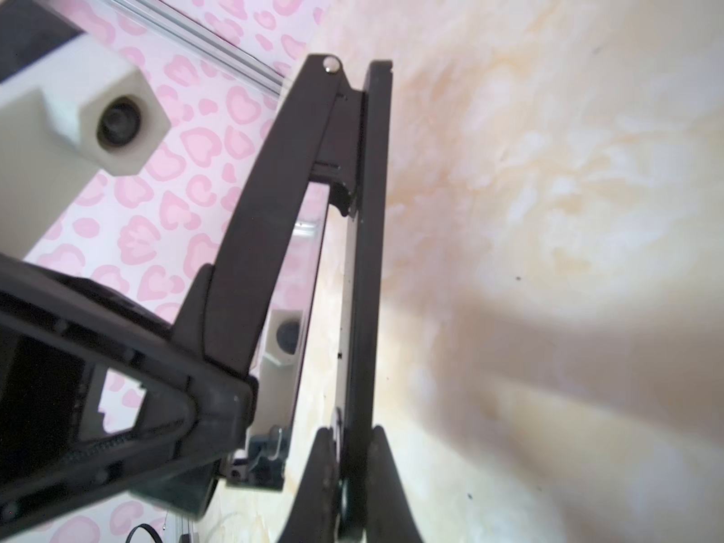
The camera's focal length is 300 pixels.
> In this picture, how far from the camera is the stapler located at 357,235?
Options: 0.152 metres | 0.088 metres
0.088 metres
> Out of the spot at pixel 130,30 and the spot at pixel 269,142, which is closer in?
Options: the spot at pixel 269,142 | the spot at pixel 130,30
the spot at pixel 269,142
> Tell me the distance from the viewpoint to the spot at pixel 595,289.
Options: 0.093 metres | 0.066 metres
0.093 metres
